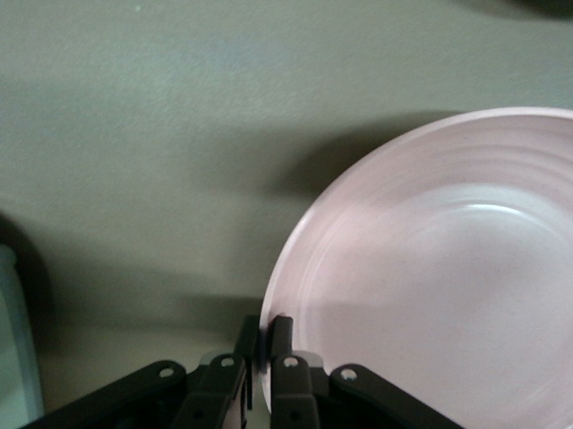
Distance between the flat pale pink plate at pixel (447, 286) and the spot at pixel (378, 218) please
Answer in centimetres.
Roughly 5 centimeters.
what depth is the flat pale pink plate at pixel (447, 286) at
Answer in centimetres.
About 16 centimeters from the camera.
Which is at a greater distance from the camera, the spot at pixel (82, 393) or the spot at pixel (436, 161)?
It's the spot at pixel (82, 393).
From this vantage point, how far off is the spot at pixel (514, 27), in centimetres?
14 centimeters, roughly.
